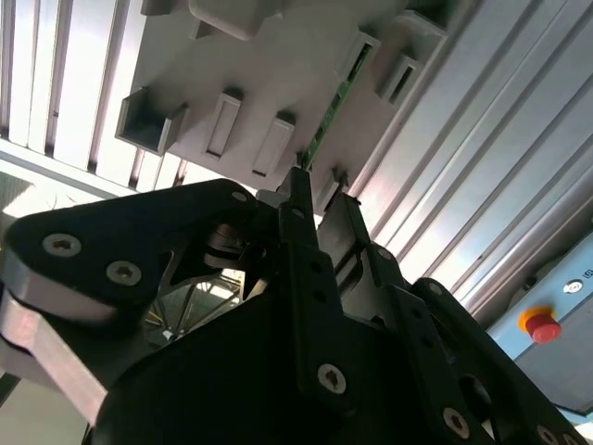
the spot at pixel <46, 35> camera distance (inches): 11.3
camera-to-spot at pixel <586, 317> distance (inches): 15.0
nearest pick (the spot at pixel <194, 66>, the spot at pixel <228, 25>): spot at pixel <228, 25>
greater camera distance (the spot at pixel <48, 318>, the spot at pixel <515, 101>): spot at pixel <515, 101>
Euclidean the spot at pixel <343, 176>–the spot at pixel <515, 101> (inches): 6.1
